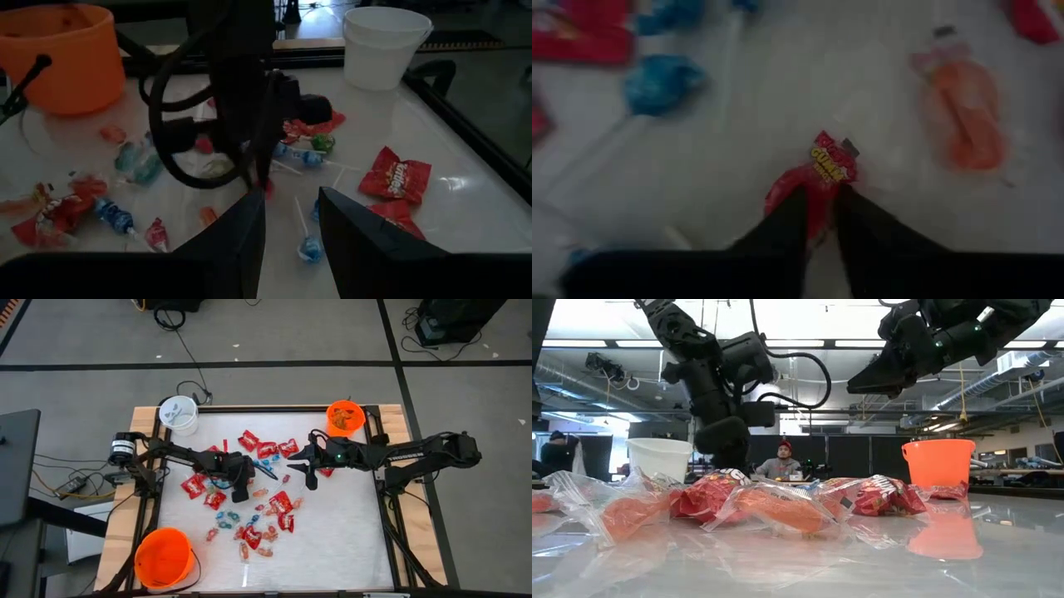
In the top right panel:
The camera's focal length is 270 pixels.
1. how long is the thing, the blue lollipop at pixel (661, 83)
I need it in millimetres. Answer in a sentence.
The length of the blue lollipop at pixel (661, 83) is about 31 mm.
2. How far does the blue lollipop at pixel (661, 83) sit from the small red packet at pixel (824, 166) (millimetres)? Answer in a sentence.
As the crow flies, the small red packet at pixel (824, 166) to the blue lollipop at pixel (661, 83) is 71 mm.
